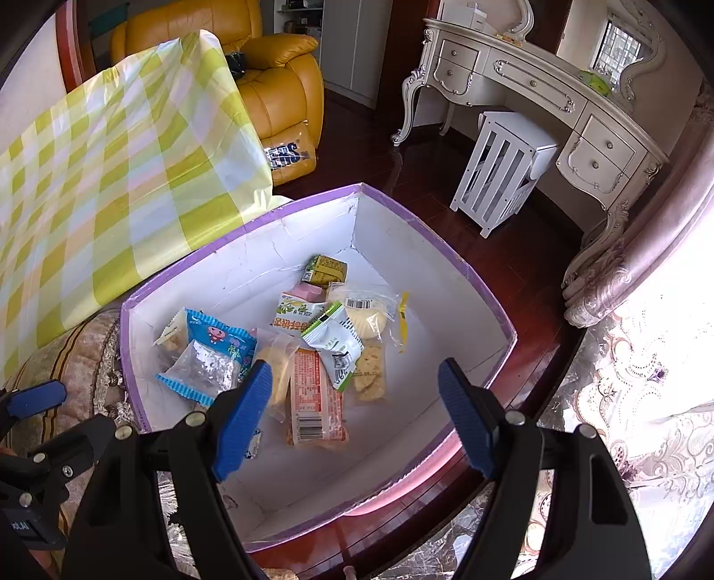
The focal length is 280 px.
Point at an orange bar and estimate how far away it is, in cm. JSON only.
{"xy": [314, 402], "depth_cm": 24.3}
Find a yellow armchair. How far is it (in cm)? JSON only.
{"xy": [276, 75], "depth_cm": 78.2}
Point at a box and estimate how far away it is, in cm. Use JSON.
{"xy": [446, 267], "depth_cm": 27.5}
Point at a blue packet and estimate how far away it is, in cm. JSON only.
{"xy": [214, 349], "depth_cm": 21.9}
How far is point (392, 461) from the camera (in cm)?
19.7
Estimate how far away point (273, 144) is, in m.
0.90
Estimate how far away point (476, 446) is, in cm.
6.9
